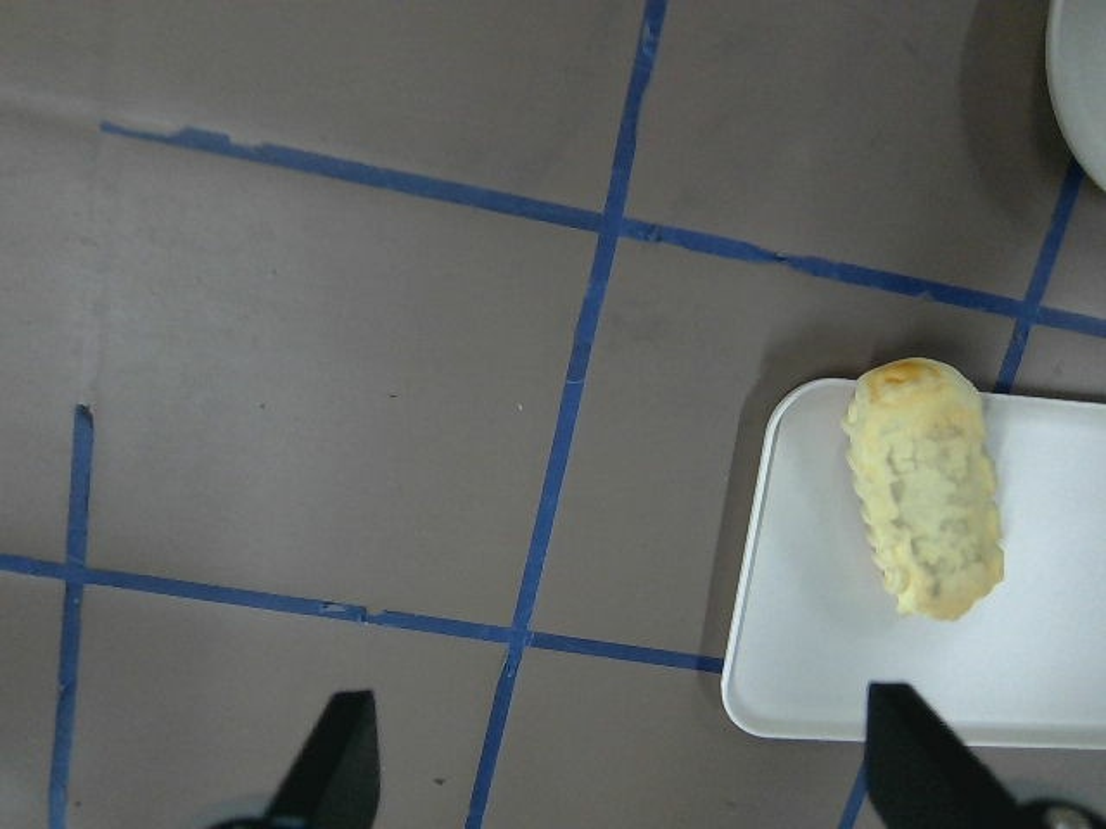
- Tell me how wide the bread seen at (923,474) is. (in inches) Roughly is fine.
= 3
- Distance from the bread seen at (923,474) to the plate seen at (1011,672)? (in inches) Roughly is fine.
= 7
